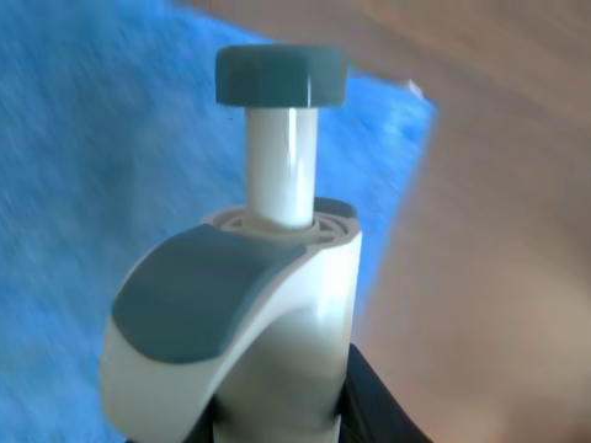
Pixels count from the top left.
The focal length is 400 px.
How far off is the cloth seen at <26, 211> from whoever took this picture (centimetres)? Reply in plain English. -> The cloth seen at <26, 211> is at a depth of 21.9 cm.
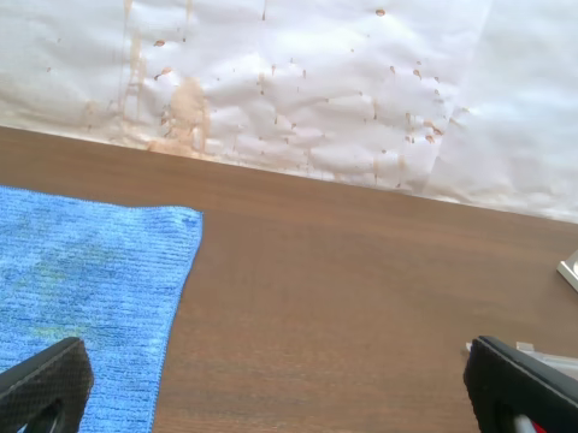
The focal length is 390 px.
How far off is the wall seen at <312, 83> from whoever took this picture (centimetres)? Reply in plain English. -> The wall seen at <312, 83> is at a depth of 57.2 cm.
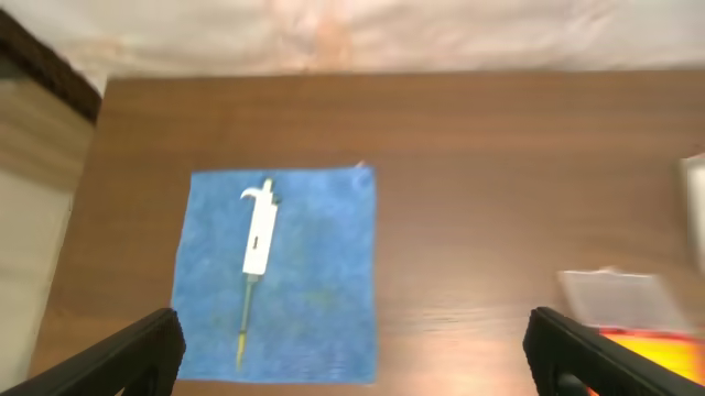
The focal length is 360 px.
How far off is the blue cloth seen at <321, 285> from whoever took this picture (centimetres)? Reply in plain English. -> The blue cloth seen at <321, 285> is at a depth of 51.4 cm.
